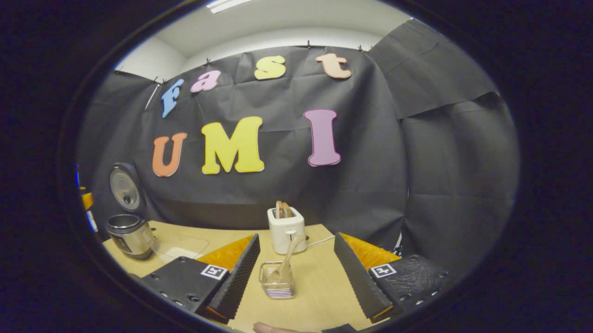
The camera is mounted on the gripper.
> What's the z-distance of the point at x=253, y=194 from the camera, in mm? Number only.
705
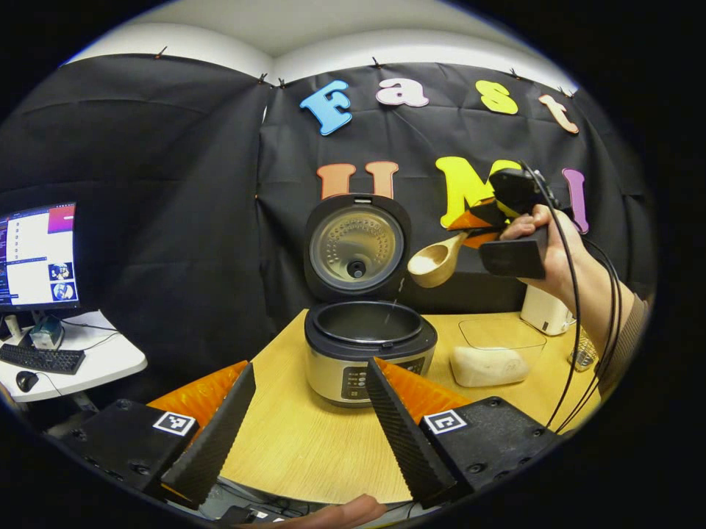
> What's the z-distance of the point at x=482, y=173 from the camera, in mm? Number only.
650
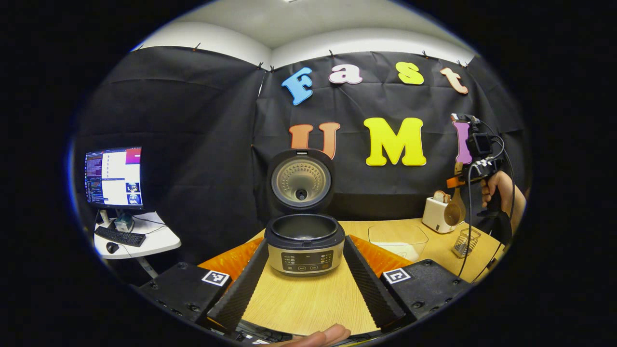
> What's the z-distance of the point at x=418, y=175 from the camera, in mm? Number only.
610
